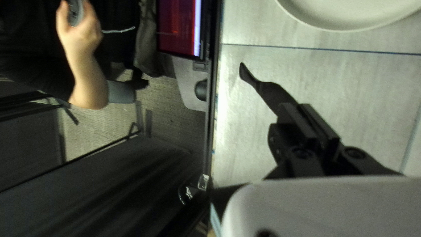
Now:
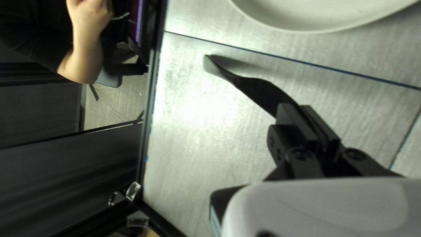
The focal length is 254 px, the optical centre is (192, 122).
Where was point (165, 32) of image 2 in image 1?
[223, 44]
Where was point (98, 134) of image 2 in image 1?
[98, 155]
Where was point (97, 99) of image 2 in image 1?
[77, 123]
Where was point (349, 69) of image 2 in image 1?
[382, 49]
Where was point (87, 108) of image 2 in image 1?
[67, 135]
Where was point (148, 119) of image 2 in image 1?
[211, 117]
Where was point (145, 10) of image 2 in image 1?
[204, 30]
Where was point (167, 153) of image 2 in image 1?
[234, 140]
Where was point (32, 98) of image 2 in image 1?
[9, 135]
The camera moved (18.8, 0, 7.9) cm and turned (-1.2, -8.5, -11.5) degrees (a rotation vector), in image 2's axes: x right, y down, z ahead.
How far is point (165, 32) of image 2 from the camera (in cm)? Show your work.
Match in image 1: (223, 44)
Lens distortion: small
Without the rotation = (223, 44) rotated by (1.2, 8.5, 11.5) degrees = (279, 47)
Disparity in x = 279 - 165 = 114 px
Pixels from centre = 279 - 192 = 87 px
Depth = (focal length * move right - pixels from centre * move ahead) / disparity = (254 * 18.8 - 87 * 7.9) / 114 = (4775.2 - 687.3) / 114 = 4087.9 / 114 = 35.9 cm
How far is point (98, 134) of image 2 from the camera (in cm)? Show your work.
Match in image 1: (98, 155)
Lens distortion: small
Without the rotation = (98, 155) rotated by (1.2, 8.5, 11.5) degrees = (135, 133)
Disparity in x = 135 - 98 = 37 px
Pixels from centre = 135 - 192 = -57 px
Depth = (focal length * move right - pixels from centre * move ahead) / disparity = (254 * 18.8 - (-57) * 7.9) / 37 = (4775.2 - (-450.3)) / 37 = 5225.5 / 37 = 141.2 cm
